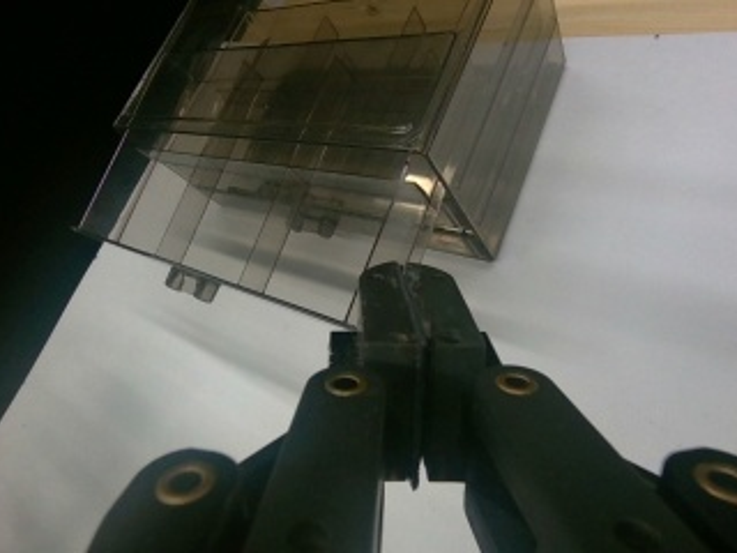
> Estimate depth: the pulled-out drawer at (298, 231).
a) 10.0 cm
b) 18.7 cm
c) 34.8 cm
c)
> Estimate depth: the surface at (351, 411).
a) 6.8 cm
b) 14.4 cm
a)
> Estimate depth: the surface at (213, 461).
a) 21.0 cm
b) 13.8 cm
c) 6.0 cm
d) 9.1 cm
c)
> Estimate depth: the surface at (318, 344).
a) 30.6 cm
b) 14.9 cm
a)
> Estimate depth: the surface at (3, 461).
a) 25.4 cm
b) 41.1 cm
b)
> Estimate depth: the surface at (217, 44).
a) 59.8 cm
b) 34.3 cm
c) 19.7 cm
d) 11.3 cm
b)
